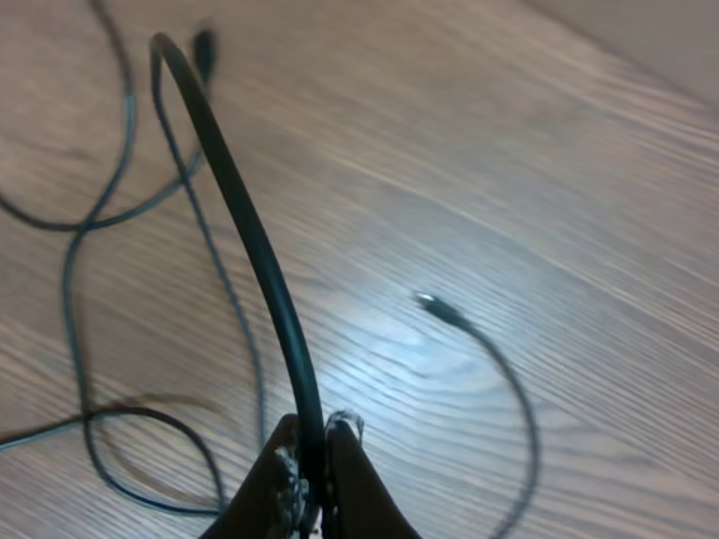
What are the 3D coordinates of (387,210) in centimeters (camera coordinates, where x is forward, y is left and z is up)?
(34.5, -1.9, 4.1)

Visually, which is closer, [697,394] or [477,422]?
[477,422]

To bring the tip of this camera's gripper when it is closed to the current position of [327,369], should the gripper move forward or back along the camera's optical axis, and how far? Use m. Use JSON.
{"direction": "forward", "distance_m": 0.235}

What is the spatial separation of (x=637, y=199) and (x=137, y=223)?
35.9cm

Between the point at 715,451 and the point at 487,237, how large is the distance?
0.224 meters

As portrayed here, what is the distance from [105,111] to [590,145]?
1.144ft

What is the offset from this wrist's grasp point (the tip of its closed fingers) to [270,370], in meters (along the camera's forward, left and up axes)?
(0.230, 0.052, -0.034)

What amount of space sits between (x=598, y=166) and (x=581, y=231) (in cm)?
5.0

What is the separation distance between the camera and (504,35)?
1.208 ft

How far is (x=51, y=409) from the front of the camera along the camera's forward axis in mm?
302

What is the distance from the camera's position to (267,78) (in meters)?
0.340

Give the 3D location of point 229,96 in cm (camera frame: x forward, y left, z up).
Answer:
(33.6, 9.1, 12.2)

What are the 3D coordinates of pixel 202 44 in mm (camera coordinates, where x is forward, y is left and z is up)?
(336, 111, 160)

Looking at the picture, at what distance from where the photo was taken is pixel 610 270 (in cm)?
36.5

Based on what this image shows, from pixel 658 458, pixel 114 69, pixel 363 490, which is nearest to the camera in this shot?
pixel 363 490

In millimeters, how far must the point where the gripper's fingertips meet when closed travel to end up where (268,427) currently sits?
244

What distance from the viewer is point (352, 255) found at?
33.9 centimetres

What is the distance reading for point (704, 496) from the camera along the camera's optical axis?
361mm

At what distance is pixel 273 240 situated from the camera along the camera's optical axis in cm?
33.2

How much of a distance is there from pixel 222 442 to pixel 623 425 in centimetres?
28.0

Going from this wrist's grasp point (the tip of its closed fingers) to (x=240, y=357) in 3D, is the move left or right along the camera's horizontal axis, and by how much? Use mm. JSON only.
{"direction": "left", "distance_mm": 72}

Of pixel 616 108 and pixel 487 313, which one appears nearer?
pixel 487 313

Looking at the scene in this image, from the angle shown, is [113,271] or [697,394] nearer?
[113,271]

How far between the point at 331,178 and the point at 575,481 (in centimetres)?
27.1

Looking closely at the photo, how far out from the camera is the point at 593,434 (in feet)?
1.157

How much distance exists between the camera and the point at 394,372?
0.336m

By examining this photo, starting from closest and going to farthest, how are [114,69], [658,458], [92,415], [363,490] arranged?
[363,490] → [92,415] → [114,69] → [658,458]
